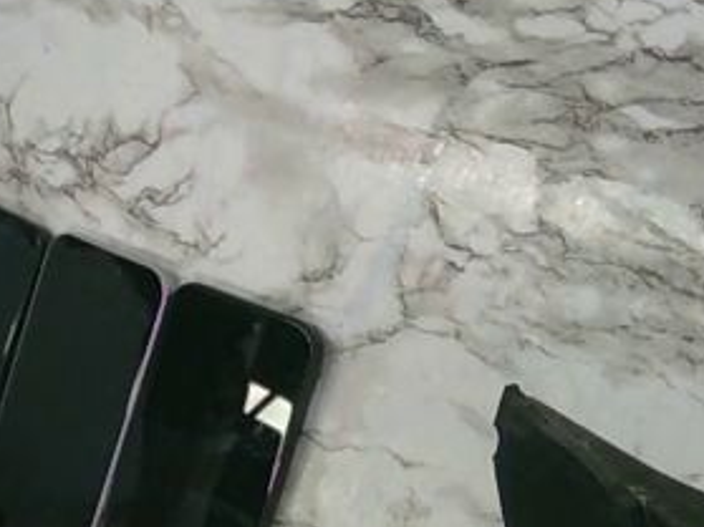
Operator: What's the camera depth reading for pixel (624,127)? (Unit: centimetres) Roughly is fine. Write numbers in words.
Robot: Thirty-four centimetres
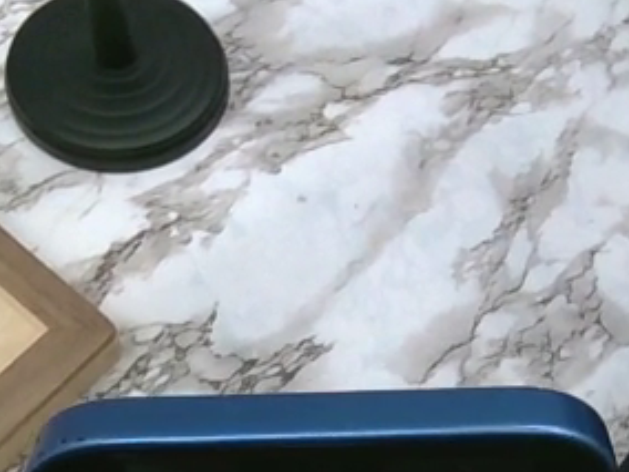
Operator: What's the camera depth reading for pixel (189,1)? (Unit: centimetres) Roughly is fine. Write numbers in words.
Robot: Fifty-one centimetres
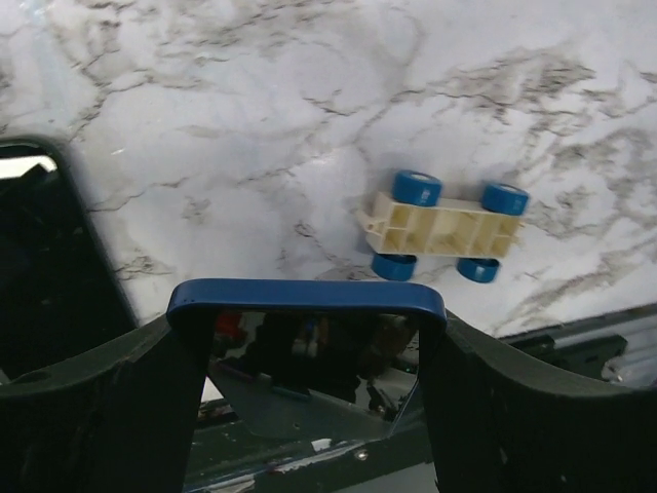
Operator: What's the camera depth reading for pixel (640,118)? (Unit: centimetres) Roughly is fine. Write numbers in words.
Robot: Twenty-seven centimetres
